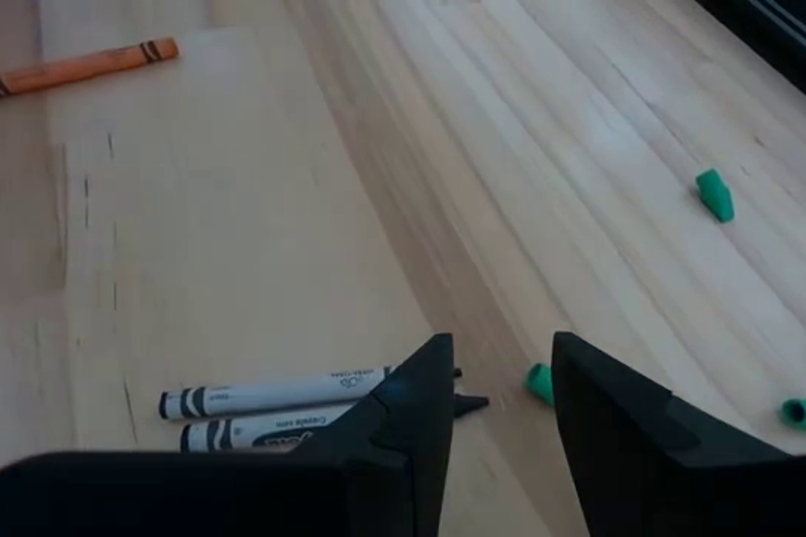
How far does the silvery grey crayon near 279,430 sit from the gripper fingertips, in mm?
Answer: The fingertips are 77mm from the silvery grey crayon near 279,430.
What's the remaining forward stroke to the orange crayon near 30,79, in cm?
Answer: Looks like 12cm.
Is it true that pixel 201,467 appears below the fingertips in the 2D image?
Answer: Yes.
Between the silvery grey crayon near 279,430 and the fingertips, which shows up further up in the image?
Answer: The fingertips are further up in the image.
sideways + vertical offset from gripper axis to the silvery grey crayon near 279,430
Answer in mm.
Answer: Aligning the claw with the silvery grey crayon near 279,430 in the tool frame takes 63mm left and 39mm down.
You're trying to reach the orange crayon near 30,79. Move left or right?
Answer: Pretty sure it's left.
